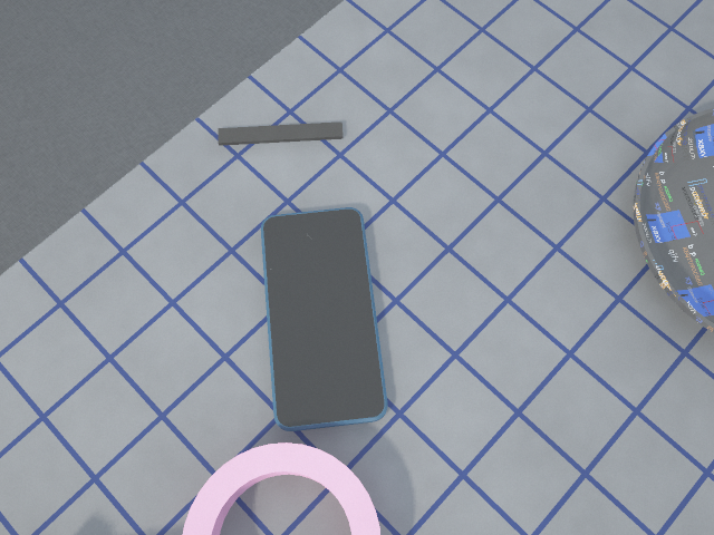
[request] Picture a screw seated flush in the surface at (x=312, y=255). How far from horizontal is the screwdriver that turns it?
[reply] 90°
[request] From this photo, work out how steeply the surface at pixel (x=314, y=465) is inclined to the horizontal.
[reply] 0°
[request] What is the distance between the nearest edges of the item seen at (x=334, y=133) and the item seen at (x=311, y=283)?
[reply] 6 centimeters
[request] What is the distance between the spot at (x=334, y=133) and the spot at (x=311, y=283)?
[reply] 11 centimeters
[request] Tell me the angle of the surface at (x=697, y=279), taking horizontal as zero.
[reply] 0°
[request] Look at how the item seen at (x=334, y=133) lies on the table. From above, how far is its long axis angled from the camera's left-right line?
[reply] 4°
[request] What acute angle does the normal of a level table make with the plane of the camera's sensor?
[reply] 69°
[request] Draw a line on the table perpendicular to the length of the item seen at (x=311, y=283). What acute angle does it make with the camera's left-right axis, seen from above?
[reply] 7°
